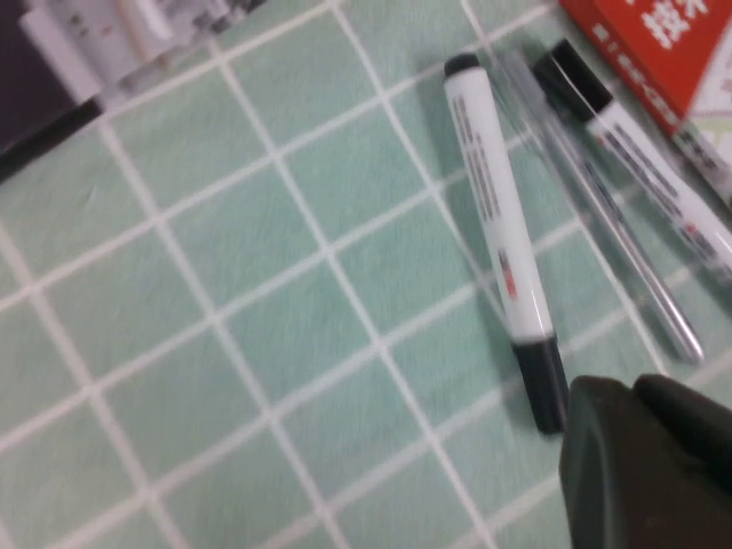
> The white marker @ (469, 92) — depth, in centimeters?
around 24.1 centimeters
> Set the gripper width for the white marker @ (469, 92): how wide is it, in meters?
around 0.014 meters
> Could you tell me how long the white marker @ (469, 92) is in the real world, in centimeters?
around 13.4 centimeters
